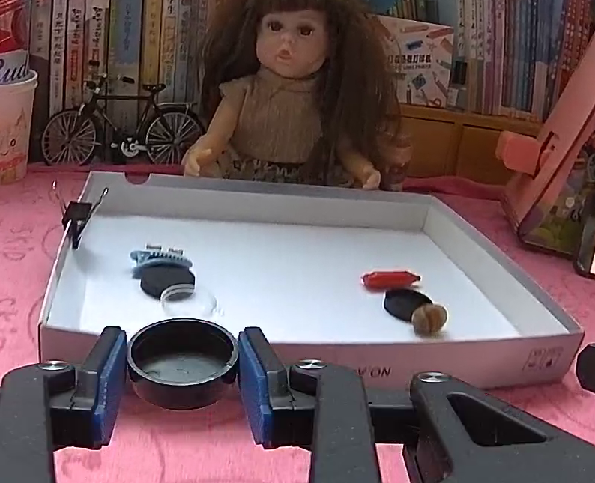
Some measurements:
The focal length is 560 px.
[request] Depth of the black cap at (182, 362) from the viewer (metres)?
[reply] 0.158 m
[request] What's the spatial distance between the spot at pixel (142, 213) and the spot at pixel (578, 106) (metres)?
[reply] 0.424 m
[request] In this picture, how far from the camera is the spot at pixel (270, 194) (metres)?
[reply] 0.457 m
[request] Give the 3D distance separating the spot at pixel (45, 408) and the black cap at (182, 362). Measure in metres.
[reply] 0.077 m
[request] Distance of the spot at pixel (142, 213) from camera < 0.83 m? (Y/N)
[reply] Y
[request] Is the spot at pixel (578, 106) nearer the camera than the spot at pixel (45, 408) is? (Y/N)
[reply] N
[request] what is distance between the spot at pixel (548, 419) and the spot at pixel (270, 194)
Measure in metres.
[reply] 0.279 m
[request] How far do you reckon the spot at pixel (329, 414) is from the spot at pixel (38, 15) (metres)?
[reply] 0.535 m
